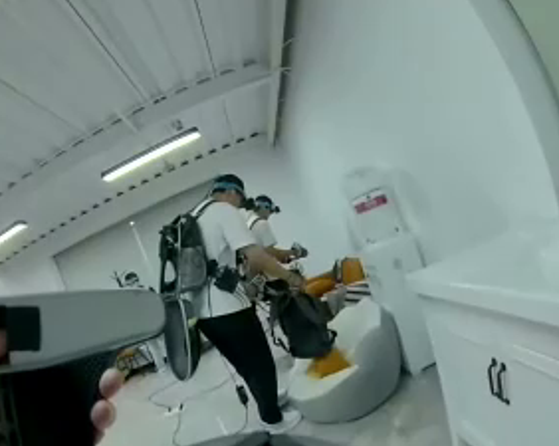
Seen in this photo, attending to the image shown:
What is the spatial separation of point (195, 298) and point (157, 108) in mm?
2346

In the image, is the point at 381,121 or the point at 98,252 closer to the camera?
the point at 381,121

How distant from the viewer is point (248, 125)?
14.668ft

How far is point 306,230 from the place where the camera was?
4563 millimetres

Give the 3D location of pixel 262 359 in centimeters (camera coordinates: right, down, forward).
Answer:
(-9.2, 71.4, 146.0)

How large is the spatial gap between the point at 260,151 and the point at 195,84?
179.2 centimetres

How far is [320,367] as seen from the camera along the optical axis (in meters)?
1.698

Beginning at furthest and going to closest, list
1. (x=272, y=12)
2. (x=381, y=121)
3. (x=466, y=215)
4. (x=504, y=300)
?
(x=272, y=12) > (x=381, y=121) > (x=466, y=215) > (x=504, y=300)

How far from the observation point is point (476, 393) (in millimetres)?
685

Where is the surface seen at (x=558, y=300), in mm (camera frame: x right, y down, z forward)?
(455, 101, 372)

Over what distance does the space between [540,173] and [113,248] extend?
5001 mm

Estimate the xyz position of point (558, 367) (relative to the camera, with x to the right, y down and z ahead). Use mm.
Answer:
(531, 241, 396)

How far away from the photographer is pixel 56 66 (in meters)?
1.887

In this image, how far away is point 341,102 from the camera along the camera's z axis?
219.6 centimetres

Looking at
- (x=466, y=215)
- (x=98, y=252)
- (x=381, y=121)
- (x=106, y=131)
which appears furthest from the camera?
(x=98, y=252)

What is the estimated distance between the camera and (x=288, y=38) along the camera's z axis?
2.692 metres

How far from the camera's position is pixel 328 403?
1.425 meters

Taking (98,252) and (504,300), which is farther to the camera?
(98,252)

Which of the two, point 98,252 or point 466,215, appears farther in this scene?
point 98,252

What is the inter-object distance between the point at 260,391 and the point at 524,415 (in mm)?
1271

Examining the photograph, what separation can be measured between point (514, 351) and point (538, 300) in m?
0.196

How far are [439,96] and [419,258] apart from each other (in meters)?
0.953

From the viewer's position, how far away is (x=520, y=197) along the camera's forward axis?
919mm
